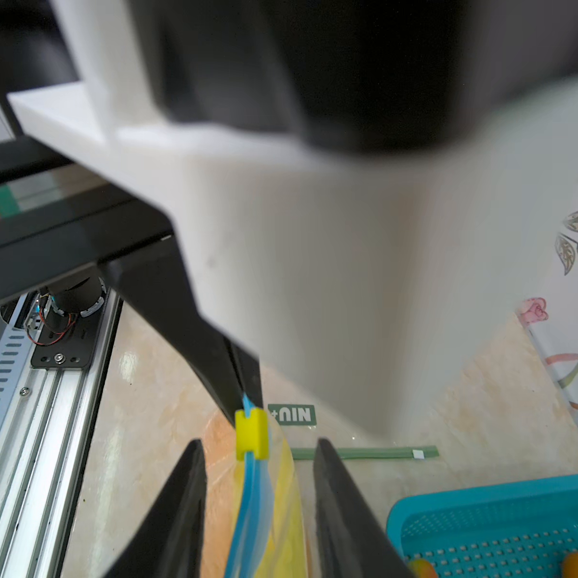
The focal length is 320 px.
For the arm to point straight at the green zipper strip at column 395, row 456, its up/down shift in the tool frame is 303 mm down.
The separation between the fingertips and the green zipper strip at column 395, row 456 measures 414 mm.
